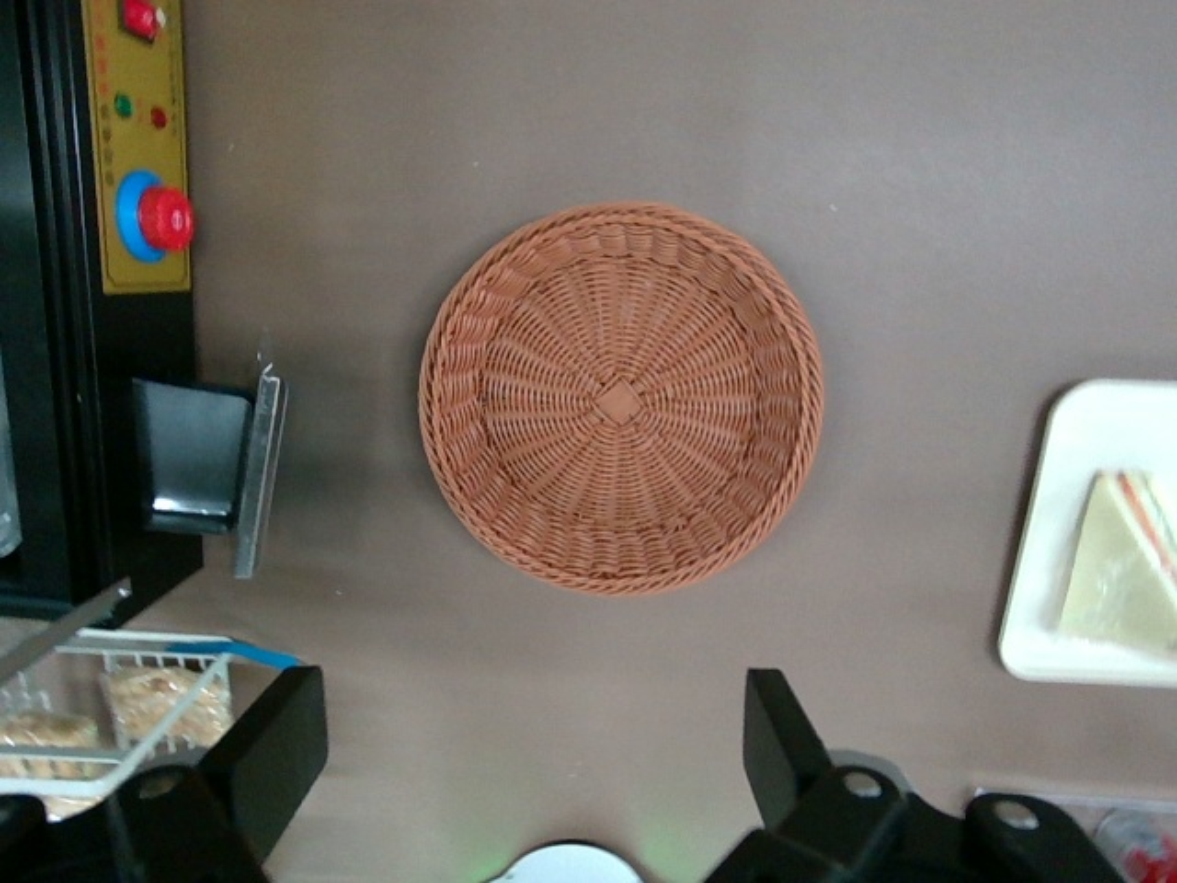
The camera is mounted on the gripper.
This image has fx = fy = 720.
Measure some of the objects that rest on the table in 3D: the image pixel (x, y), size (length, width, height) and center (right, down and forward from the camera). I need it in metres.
round wicker basket: [624, 398]; [0.283, 0.281, 0.059]; [0.024, -0.029, 0.544] m

